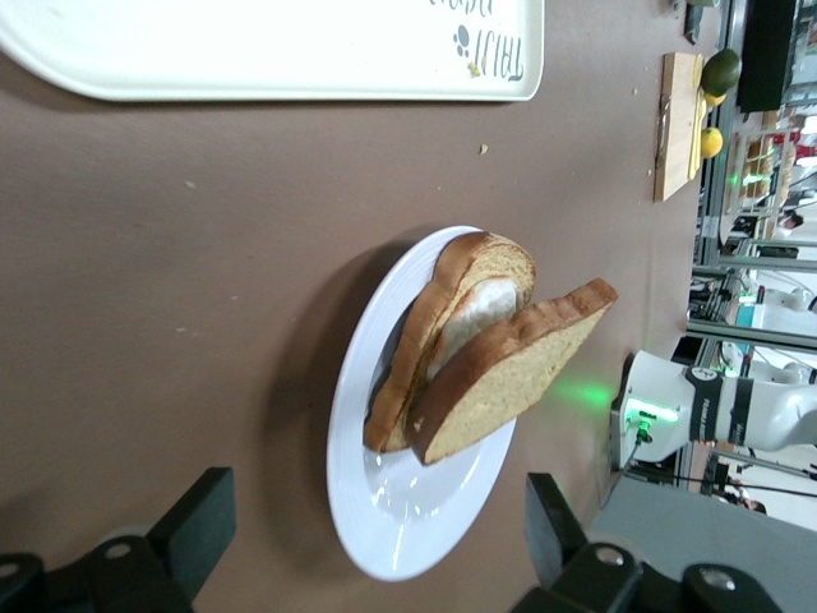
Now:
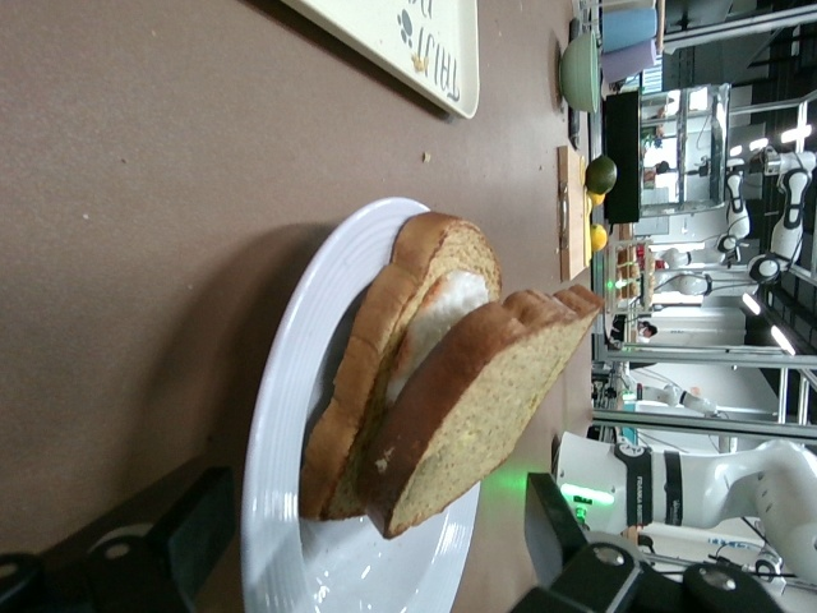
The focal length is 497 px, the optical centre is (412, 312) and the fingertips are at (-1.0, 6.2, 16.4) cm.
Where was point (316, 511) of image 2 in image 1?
[378, 447]
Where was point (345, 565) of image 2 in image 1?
[397, 478]
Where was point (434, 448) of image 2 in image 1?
[451, 420]
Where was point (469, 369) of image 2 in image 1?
[470, 377]
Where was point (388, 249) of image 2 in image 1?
[430, 270]
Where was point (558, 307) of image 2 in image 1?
[557, 318]
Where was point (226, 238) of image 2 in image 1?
[316, 279]
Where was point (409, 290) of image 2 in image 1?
[442, 304]
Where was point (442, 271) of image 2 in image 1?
[471, 284]
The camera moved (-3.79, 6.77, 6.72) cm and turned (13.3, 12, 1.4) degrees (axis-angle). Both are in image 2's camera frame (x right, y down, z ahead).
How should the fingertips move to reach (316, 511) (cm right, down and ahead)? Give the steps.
Match in image 1: (378, 447)
Lens distortion: small
Without the rotation = (378, 447) rotated by (-13.3, -12, -1.4) degrees = (266, 593)
Disparity in y = 593 - 511 = 82 px
Pixels from centre = 593 - 312 = 281 px
Depth = (focal length * move down - pixels from centre * move ahead) / disparity = (497 * 6.77 - 281 * 6.72) / 82 = (3364.69 - 1888.32) / 82 = 1476.37 / 82 = 18.0 cm
Right of the camera = (x - centre x) * depth / focal length = (316 - 412) * 18.0 / 497 = -3.5 cm
Down from the camera = (y - centre y) * depth / focal length = (511 - 312) * 18.0 / 497 = 7.2 cm
Offset = (right, down, depth) - fingertips = (-3.5, 7.2, 18.0) - (-1.0, 6.2, 16.4) = (-2.5, 1.0, 1.6) cm
If I closed now, would that point be between the fingertips? maybe
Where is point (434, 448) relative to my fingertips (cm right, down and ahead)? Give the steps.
Match in image 1: (451, 420)
Lens distortion: small
Without the rotation = (451, 420) rotated by (-13.3, -12, -1.4) degrees = (349, 551)
Disparity in y = 551 - 448 = 103 px
Pixels from centre = 551 - 312 = 239 px
Depth = (focal length * move down - pixels from centre * move ahead) / disparity = (497 * 6.77 - 239 * 6.72) / 103 = (3364.69 - 1606.08) / 103 = 1758.61 / 103 = 17.1 cm
Right of the camera = (x - centre x) * depth / focal length = (434 - 412) * 17.1 / 497 = 0.8 cm
Down from the camera = (y - centre y) * depth / focal length = (448 - 312) * 17.1 / 497 = 4.7 cm
Offset = (right, down, depth) - fingertips = (0.8, 4.7, 17.1) - (-1.0, 6.2, 16.4) = (1.8, -1.5, 0.7) cm
If I closed now, would that point be between the fingertips? maybe
